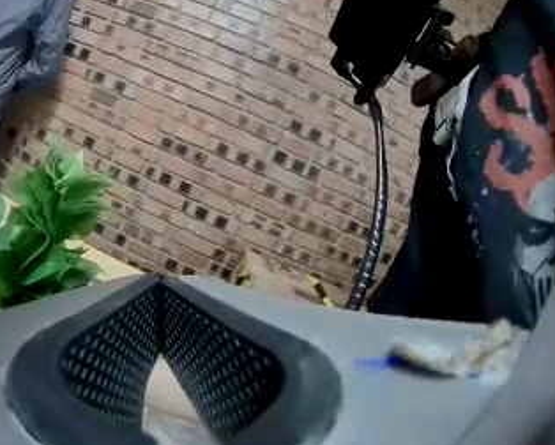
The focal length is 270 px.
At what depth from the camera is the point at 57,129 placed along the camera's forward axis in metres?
0.748

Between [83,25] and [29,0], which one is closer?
[29,0]

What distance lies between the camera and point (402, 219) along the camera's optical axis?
1185mm

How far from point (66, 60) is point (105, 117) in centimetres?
30.1

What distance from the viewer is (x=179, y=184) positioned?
0.932 m

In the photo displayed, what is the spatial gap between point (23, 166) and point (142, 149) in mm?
554

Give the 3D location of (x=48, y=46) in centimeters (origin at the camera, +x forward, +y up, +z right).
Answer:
(51.9, 55.1, -73.0)

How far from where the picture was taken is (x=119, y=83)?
0.755 meters

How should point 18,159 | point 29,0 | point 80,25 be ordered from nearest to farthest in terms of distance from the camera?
1. point 29,0
2. point 80,25
3. point 18,159

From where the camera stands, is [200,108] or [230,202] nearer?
[200,108]

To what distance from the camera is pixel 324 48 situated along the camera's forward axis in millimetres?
885

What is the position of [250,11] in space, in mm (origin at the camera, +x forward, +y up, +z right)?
(778, 754, -51)

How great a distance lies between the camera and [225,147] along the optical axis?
92.4cm

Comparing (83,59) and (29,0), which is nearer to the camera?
(29,0)

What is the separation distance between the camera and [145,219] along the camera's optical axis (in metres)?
0.948

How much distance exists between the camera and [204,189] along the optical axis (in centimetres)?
95.8

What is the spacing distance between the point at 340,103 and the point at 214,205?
2.001 feet

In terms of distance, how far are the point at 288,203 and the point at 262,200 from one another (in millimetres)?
103

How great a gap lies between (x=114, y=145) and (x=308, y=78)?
2.558 ft

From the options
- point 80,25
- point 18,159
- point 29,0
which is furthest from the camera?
point 18,159

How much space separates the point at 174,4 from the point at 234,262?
1.035 m

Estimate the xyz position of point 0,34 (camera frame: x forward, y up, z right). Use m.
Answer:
(0.381, 0.545, -0.835)

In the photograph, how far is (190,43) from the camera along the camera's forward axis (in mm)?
768
